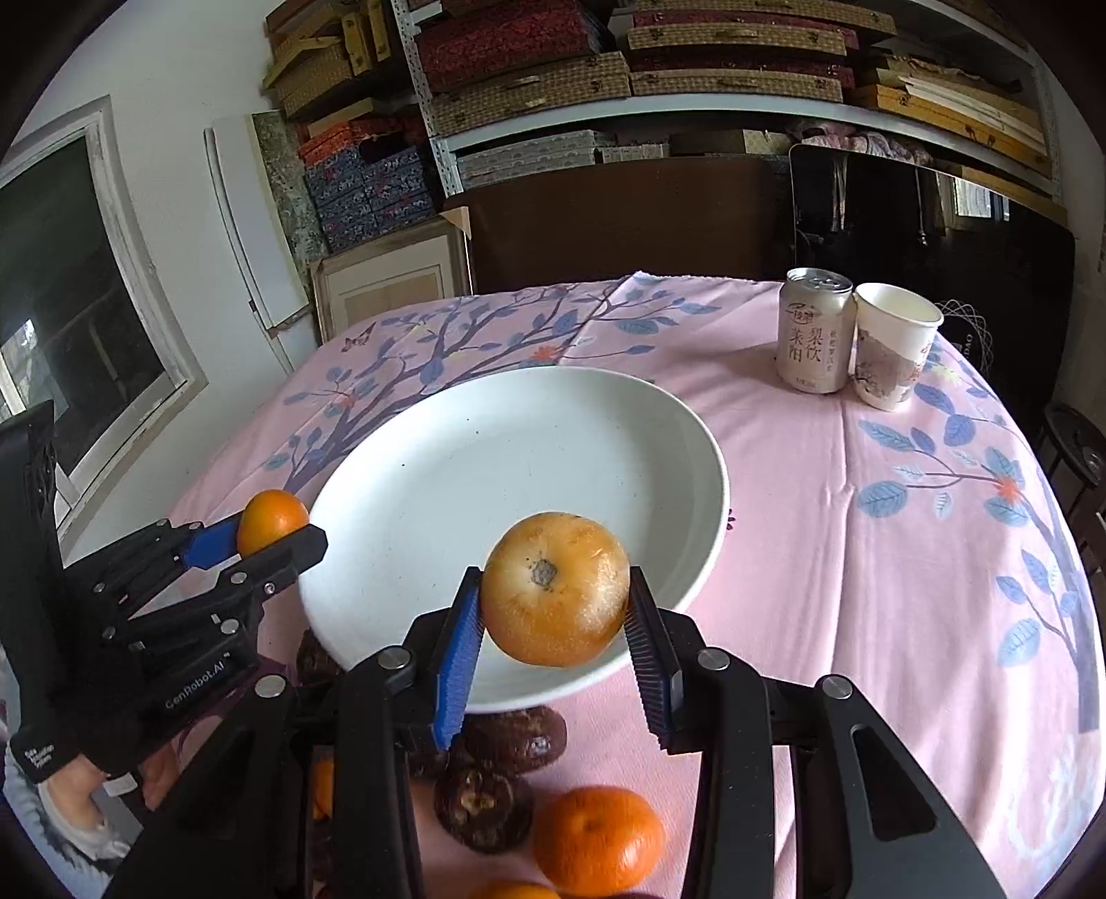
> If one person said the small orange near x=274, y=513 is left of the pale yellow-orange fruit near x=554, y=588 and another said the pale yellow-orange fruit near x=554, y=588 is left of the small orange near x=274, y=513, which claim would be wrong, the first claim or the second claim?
the second claim
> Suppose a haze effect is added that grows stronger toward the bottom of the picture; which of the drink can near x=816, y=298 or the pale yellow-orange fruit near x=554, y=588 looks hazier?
the pale yellow-orange fruit
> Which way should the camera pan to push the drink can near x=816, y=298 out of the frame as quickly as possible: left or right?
left
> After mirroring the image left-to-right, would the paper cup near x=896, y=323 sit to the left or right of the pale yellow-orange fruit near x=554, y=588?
left
